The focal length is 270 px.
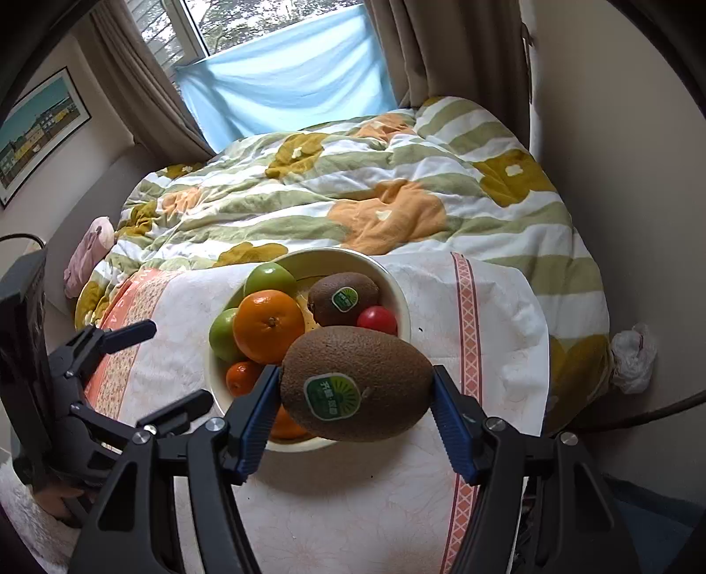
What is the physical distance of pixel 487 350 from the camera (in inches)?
8.17

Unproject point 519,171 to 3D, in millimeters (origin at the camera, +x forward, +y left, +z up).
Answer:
(531, -419, 327)

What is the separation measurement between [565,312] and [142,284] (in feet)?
2.61

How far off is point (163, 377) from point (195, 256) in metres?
0.58

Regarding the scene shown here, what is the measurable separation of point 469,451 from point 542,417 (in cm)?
12.1

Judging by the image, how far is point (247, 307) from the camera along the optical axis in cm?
20.4

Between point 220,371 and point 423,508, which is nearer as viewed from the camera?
point 423,508

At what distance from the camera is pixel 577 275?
35.6 cm

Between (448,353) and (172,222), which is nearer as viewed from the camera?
(448,353)

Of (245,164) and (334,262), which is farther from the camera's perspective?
(245,164)

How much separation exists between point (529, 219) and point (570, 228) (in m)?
0.09

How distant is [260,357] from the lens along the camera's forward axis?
0.20m

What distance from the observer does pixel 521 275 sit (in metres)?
0.25

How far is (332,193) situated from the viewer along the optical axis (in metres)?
0.70

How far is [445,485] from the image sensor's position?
0.528 feet

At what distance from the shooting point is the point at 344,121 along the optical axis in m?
1.01

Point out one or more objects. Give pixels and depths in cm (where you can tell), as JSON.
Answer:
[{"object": "crumpled white bag", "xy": [633, 358]}, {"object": "blue sheet", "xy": [287, 75], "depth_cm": 99.3}, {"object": "cream bowl", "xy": [392, 296], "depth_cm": 22.9}]

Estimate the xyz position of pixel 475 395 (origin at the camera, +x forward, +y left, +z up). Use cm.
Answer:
(19.3, -9.8, -7.5)
